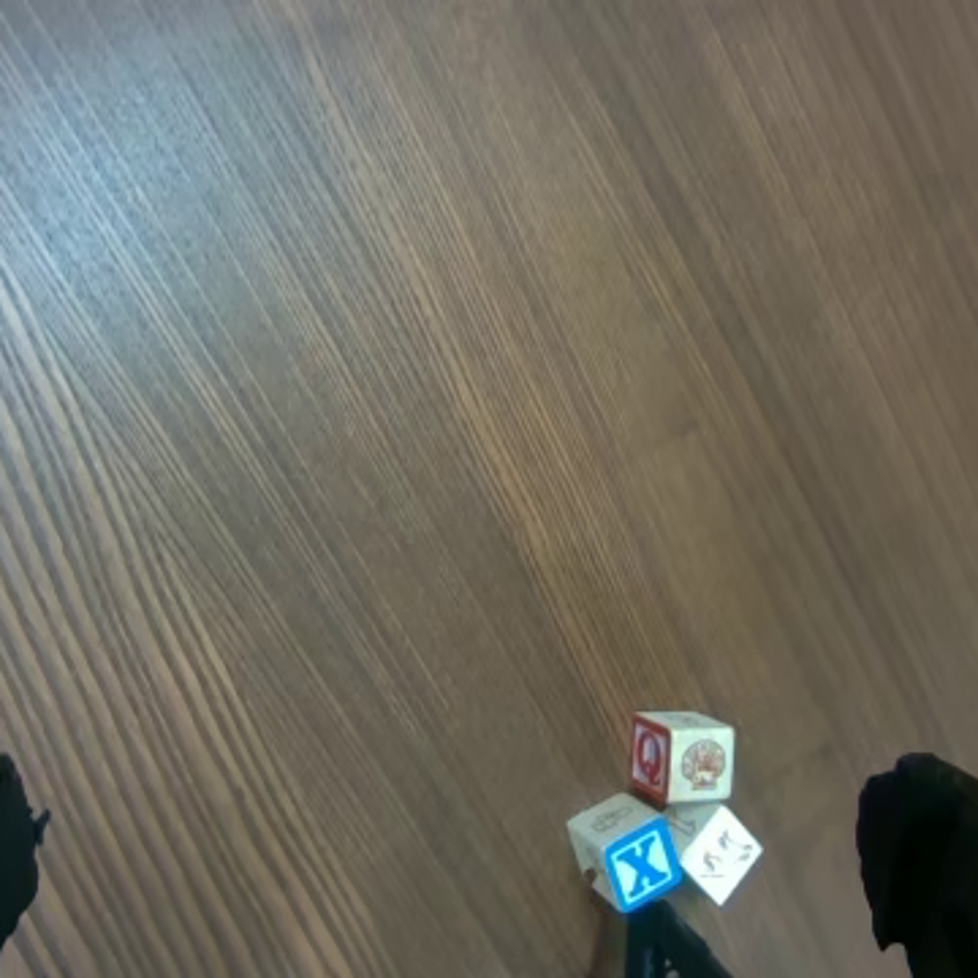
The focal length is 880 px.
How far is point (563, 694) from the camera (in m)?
0.365
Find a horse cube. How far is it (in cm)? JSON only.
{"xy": [685, 745], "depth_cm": 35.0}
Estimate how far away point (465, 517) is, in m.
0.350
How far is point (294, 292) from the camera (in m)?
0.328
